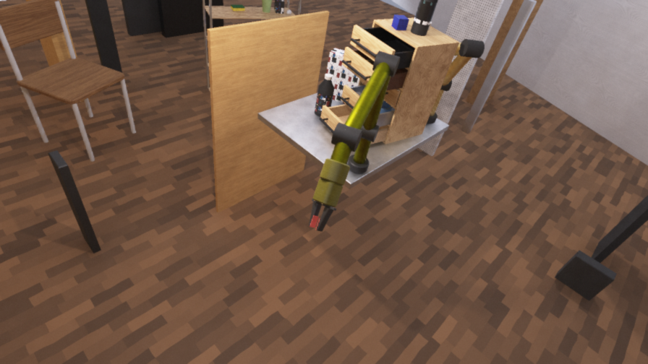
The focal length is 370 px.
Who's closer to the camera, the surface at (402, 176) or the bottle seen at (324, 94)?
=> The bottle seen at (324, 94).
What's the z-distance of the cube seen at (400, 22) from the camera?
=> 132 cm.
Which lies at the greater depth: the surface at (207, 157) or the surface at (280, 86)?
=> The surface at (207, 157).
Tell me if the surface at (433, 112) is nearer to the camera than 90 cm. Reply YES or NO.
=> NO.
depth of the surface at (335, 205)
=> 95 cm.
